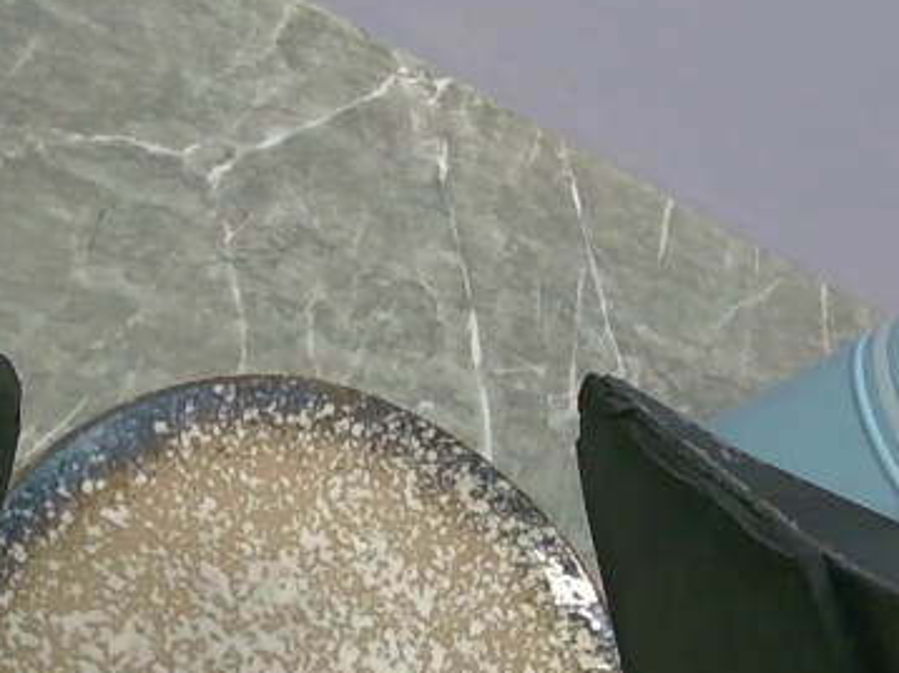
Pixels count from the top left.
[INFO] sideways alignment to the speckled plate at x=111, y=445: Left by 6.7 centimeters.
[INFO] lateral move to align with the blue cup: Right by 19.3 centimeters.
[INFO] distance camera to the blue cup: 35.0 centimeters.
